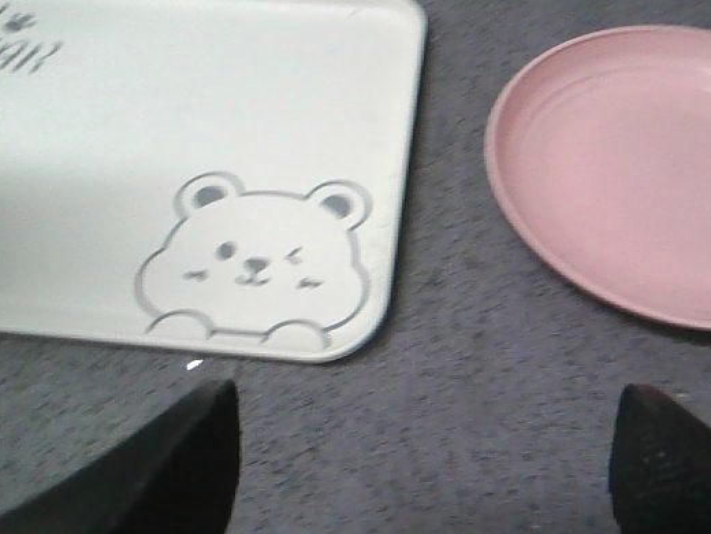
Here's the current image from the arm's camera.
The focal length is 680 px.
How much further along its pointing direction must the tool tip go to reach the level of the round pink plate at x=680, y=167 in m? A rough figure will do.
=> Approximately 0.25 metres
left shift needed to align gripper with the round pink plate at x=680, y=167?
=> No
